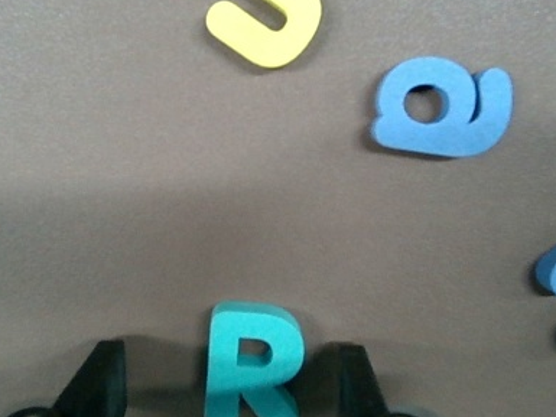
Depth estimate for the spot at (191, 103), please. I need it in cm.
14.3
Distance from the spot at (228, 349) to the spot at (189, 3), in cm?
9.0
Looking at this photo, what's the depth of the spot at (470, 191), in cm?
14.9
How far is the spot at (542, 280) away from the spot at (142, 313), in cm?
10.8
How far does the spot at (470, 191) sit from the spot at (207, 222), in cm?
7.0
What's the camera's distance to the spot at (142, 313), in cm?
15.4
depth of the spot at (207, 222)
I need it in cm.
15.0
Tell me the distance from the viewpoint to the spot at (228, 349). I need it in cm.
14.9
